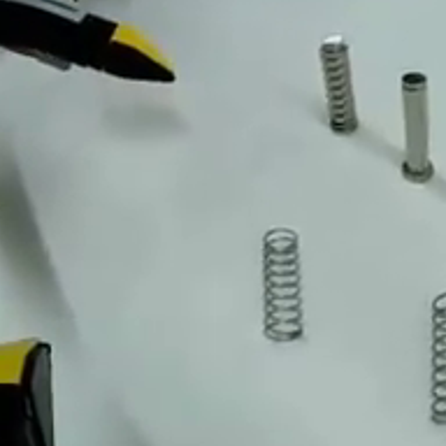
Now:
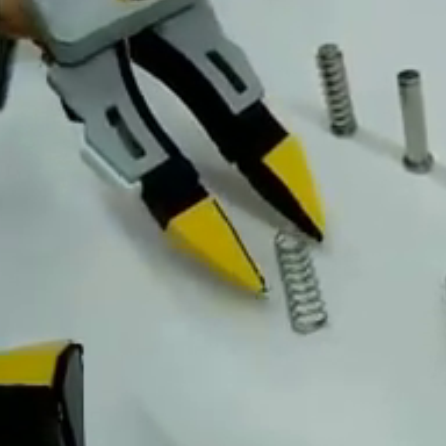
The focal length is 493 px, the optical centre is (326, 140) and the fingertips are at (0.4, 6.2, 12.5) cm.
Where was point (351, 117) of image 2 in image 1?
[352, 114]
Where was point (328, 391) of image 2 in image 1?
[299, 406]
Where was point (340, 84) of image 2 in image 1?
[343, 80]
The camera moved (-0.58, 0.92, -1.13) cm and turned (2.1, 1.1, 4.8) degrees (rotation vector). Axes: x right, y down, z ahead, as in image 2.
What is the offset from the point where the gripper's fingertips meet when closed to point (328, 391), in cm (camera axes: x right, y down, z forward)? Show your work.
Same point in image 1: (299, 406)
Lens distortion: too large to triangulate
Depth ≈ 17.9 cm
Right of the camera ≈ 0.1 cm
Down from the camera ≈ 10.0 cm
Offset = (right, down, depth) - fingertips = (0.1, 10.0, 17.9) - (0.4, 6.2, 12.5) = (-0.3, 3.8, 5.4) cm
Would the fingertips close on that exact spot? no
